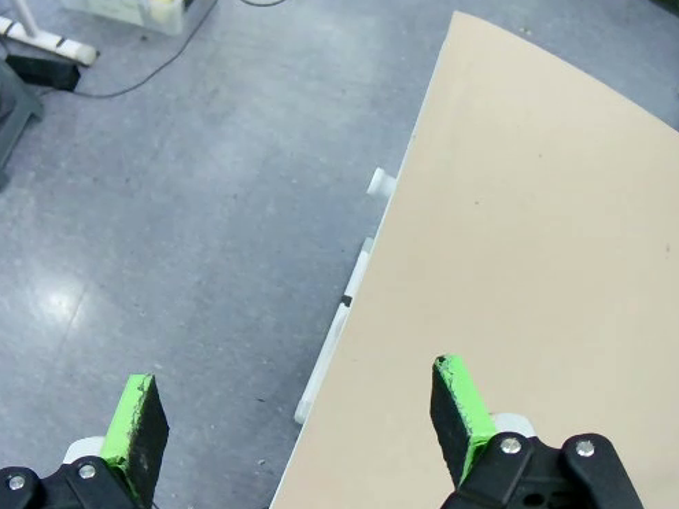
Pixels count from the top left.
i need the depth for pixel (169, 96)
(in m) Around 1.47 m.
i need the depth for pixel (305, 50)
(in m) Around 1.57 m.
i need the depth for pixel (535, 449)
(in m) Around 0.10 m.
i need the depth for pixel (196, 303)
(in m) Around 1.30 m.
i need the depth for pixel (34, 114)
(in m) Around 1.38 m.
